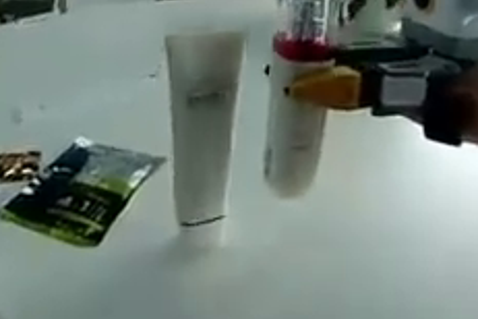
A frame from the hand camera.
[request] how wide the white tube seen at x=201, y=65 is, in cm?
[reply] 4.4cm.
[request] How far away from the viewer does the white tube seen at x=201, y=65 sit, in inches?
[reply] 11.4in.
